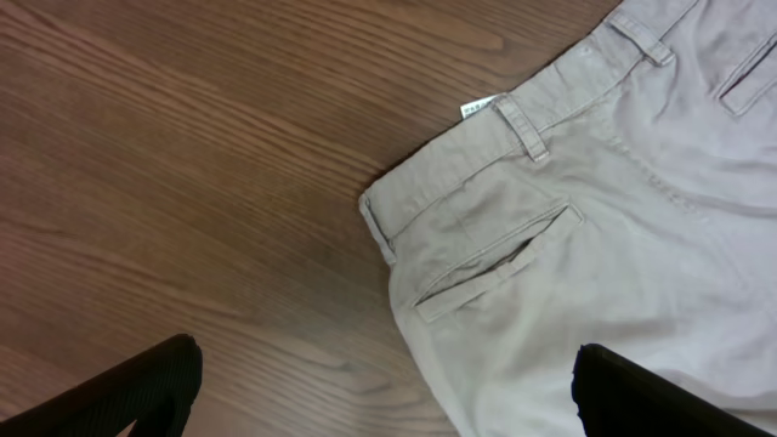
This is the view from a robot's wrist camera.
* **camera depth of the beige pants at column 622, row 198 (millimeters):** 298
